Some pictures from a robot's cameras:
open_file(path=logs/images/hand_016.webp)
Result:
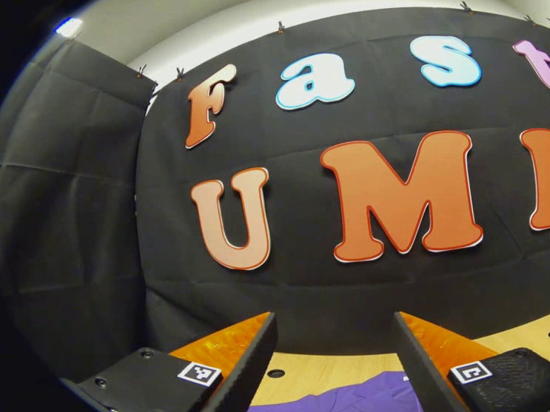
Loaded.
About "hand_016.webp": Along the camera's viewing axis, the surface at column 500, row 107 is 0.36 metres out.
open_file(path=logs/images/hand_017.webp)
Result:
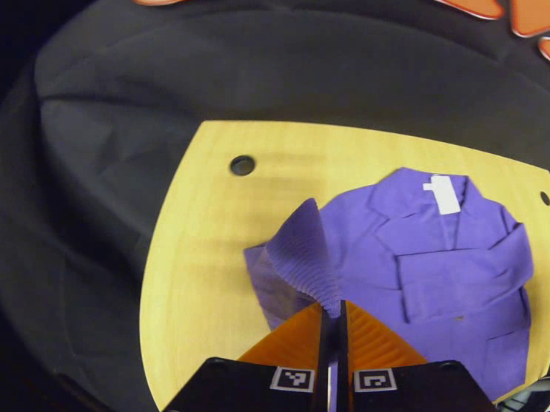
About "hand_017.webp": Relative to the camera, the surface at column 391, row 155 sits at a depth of 0.48 metres.
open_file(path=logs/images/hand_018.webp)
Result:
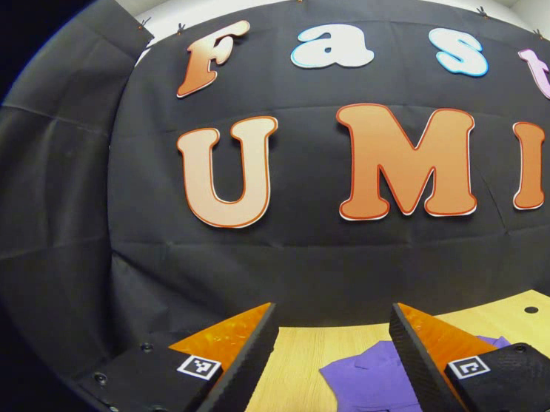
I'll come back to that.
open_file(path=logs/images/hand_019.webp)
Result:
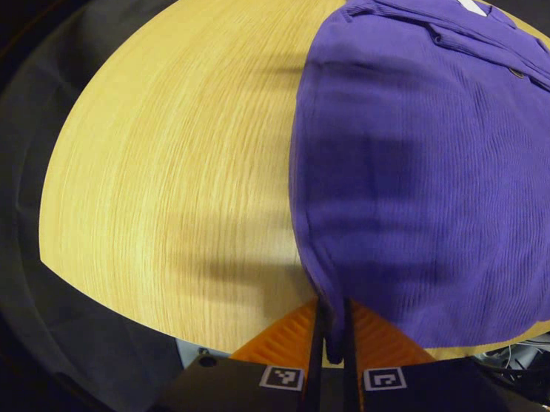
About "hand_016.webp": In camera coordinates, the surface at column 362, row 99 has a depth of 0.56 metres.
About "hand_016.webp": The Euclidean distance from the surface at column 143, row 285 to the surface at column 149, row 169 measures 0.57 metres.
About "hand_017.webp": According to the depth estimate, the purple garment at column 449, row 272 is 0.32 metres from the camera.
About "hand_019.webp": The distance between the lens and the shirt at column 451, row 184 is 0.12 metres.
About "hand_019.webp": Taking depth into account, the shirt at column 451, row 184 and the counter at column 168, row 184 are 0.20 metres apart.
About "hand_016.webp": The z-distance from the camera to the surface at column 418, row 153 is 0.47 metres.
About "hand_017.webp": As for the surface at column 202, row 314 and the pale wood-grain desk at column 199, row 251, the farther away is the pale wood-grain desk at column 199, row 251.
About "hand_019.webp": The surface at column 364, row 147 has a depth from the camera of 0.14 metres.
